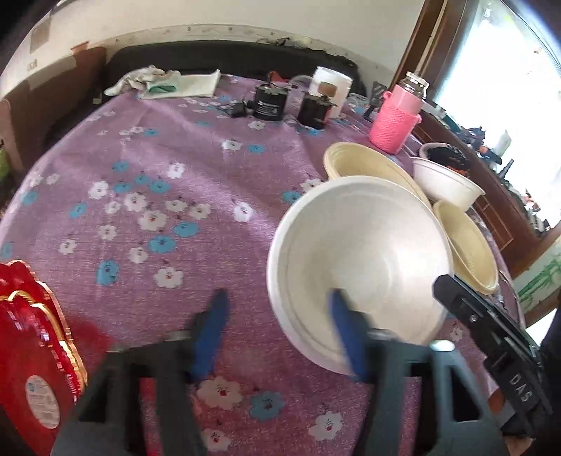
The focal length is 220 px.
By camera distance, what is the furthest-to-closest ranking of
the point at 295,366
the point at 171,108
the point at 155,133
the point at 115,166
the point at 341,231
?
the point at 171,108 > the point at 155,133 > the point at 115,166 > the point at 341,231 > the point at 295,366

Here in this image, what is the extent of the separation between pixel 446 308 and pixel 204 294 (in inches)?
6.72

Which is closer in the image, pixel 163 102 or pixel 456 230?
pixel 456 230

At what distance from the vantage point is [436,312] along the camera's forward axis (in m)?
0.115

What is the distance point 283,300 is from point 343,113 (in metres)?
0.517

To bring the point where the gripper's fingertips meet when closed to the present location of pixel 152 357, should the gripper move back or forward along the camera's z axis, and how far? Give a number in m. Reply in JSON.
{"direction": "back", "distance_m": 0.070}

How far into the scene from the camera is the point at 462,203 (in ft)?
0.787

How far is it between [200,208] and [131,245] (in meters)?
0.070

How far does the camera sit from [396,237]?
0.498 feet

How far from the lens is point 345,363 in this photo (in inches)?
4.17

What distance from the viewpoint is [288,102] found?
14.31 inches

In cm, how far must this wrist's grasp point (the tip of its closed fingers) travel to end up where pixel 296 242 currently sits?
3.4

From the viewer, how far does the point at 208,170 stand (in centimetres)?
20.8

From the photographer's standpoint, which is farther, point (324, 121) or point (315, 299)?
point (324, 121)

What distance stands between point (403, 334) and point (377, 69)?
6.525 ft

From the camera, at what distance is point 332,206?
0.477 feet

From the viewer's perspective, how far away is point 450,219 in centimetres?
24.7

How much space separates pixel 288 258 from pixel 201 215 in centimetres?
9.2

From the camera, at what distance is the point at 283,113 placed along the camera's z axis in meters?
0.340

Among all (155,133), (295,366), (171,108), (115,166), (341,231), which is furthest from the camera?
(171,108)

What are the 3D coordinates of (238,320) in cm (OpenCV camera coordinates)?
(-2.7, 5.6, 13.5)

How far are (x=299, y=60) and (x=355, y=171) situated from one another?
131.6 centimetres

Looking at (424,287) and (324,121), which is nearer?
(424,287)

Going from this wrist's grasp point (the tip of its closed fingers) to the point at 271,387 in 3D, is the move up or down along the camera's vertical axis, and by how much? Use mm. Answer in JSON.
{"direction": "down", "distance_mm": 60}

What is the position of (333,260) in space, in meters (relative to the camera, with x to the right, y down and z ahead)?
(0.042, 0.018, 0.161)

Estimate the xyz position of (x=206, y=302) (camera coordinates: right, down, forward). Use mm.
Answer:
(-50, 45, 137)

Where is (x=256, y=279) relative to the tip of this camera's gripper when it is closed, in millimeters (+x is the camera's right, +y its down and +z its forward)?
(-17, -3, 26)
